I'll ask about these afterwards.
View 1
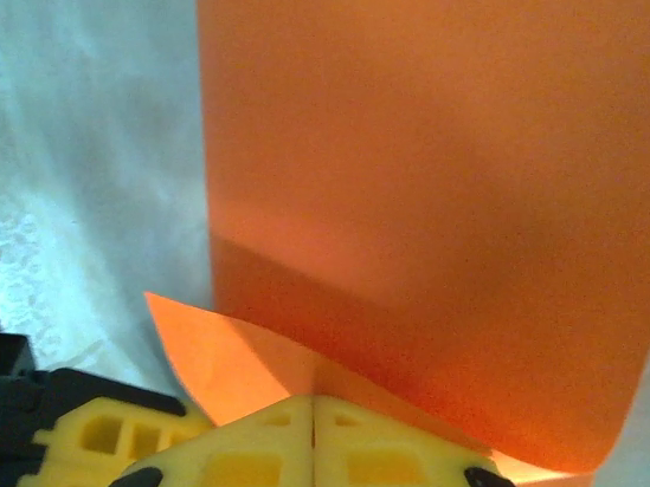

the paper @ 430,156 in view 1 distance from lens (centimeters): 8
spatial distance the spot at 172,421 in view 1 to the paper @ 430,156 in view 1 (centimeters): 11
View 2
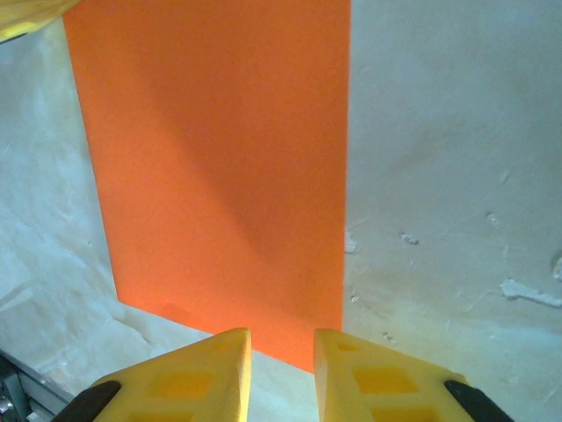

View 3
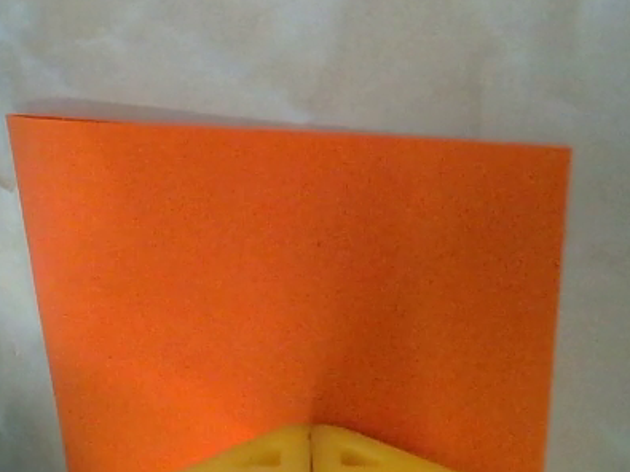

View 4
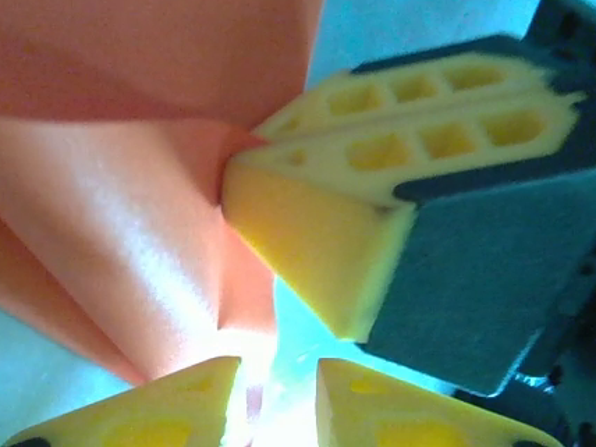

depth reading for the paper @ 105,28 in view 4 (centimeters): 8
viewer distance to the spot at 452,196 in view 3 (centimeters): 7
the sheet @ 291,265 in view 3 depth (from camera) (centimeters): 9
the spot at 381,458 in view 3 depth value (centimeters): 8
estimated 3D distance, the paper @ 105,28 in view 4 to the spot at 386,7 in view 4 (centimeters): 9
